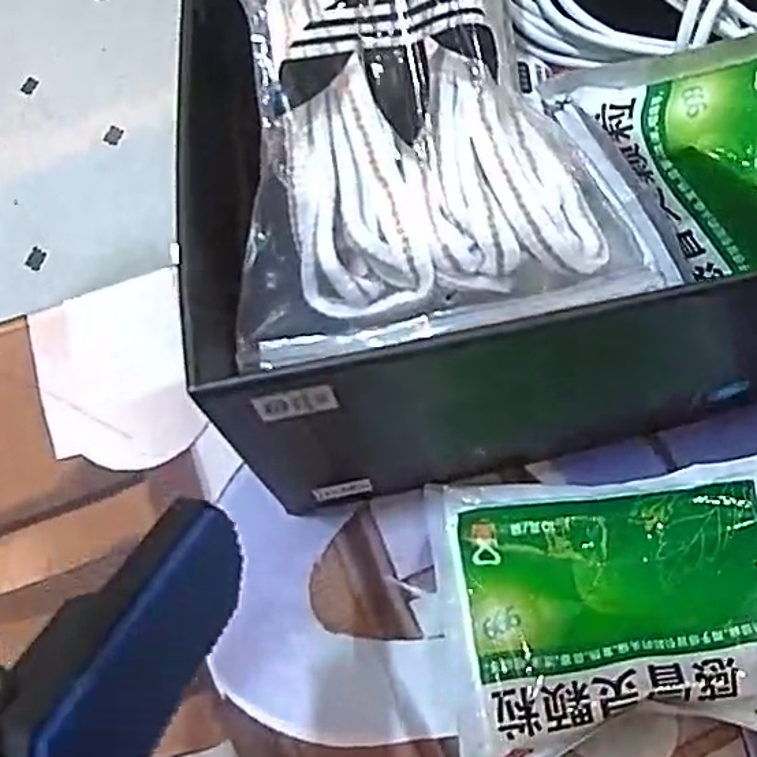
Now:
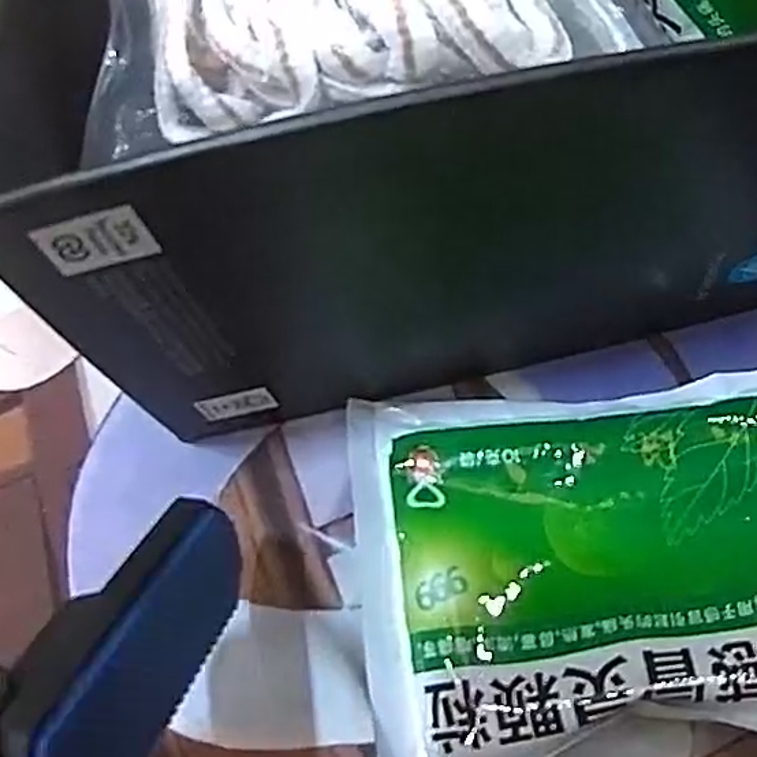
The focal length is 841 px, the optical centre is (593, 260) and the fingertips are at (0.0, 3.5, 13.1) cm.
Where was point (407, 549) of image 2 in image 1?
[474, 594]
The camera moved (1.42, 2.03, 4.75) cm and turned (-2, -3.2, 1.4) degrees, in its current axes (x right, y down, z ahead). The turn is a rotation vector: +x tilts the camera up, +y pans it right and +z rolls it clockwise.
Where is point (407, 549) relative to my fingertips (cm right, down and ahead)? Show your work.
In image 1: (474, 594)
Lens distortion: large, but it has little effect on this depth
Without the rotation = (474, 594) rotated by (2, 3.2, -1.4) degrees = (530, 561)
Shift in x = 530 - 407 = 123 px
Pixels from centre = 530 - 593 = -63 px
Depth = (focal length · move right - pixels from centre · move ahead) / shift = (841 · 1.42 - (-63) · 4.75) / 123 = (1194.22 - (-299.25)) / 123 = 1493.47 / 123 = 12.1 cm
Right of the camera ≈ -2.8 cm
Down from the camera ≈ 4.4 cm
Offset = (right, down, depth) - fingertips = (-2.8, 4.4, 12.1) - (0.0, 3.5, 13.1) = (-2.8, 0.9, -1.0) cm
Between the fingers? maybe
